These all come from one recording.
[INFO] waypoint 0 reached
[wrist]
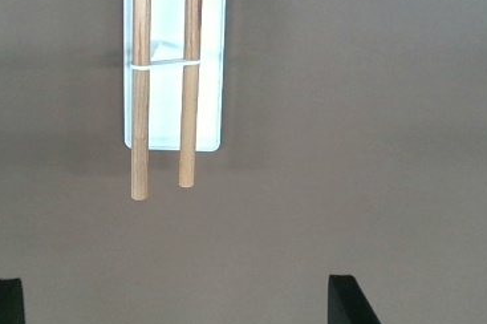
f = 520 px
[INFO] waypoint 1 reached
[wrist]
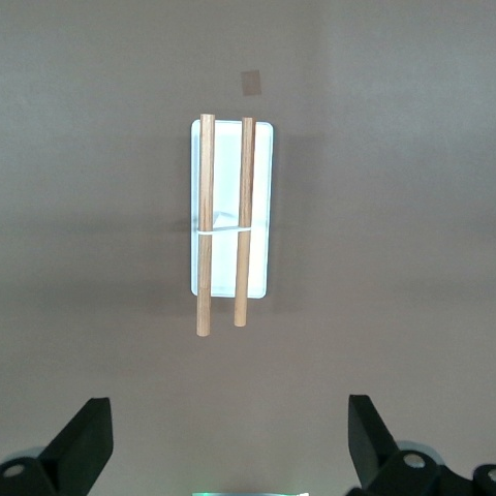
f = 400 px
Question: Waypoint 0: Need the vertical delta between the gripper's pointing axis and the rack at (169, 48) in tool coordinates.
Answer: 75 millimetres up

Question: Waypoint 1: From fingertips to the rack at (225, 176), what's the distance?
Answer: 395 millimetres

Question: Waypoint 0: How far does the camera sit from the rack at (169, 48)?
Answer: 521 millimetres

